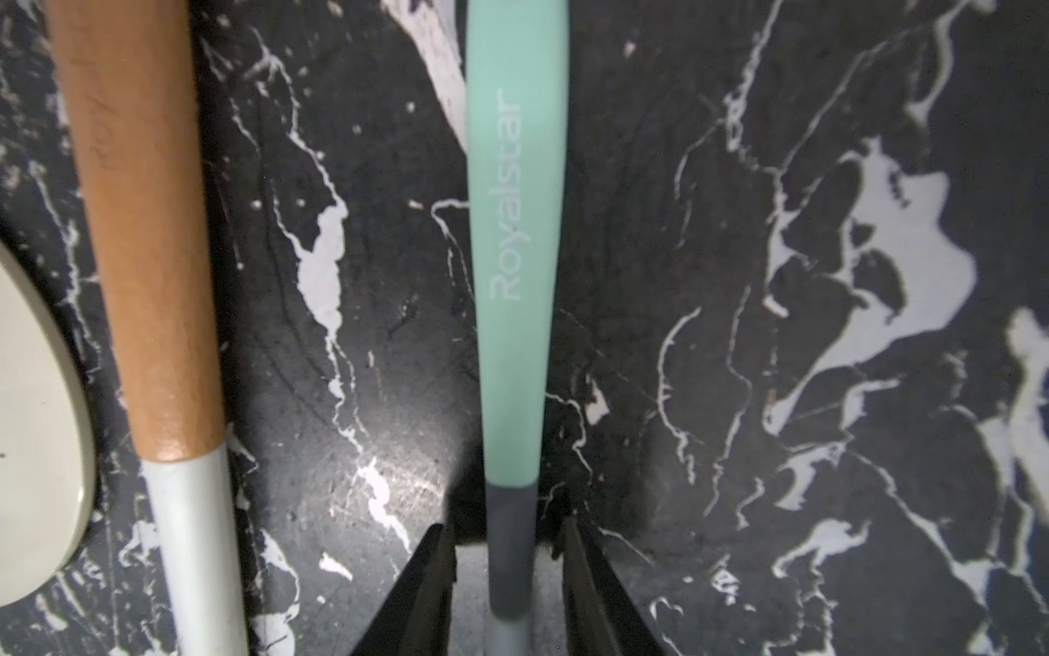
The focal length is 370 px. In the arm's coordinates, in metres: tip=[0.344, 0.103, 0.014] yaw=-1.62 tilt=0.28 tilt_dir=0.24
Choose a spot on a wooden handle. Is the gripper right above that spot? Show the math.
Wooden handle: at (118, 42)
Where the gripper would land: (511, 541)
Offset right in the image ≈ -0.070 m
Offset up in the image ≈ 0.104 m
Image right, in the arm's axes = (cos(yaw), sin(yaw)) = (cos(-1.62), sin(-1.62)) = (-0.049, -0.999)
Image up, in the arm's axes = (-sin(yaw), cos(yaw)) = (0.999, -0.049)
Move = offset right · image right + offset up · image up = -0.070 · (-0.049, -0.999) + 0.104 · (0.999, -0.049) = (0.107, 0.065) m
Target = tip + move = (0.344, 0.103) + (0.107, 0.065) = (0.451, 0.168) m
Distance to move = √(0.107² + 0.065²) = 0.125 m
Lined up (within 0.02 m)? 0.125 ≥ 0.02, so no
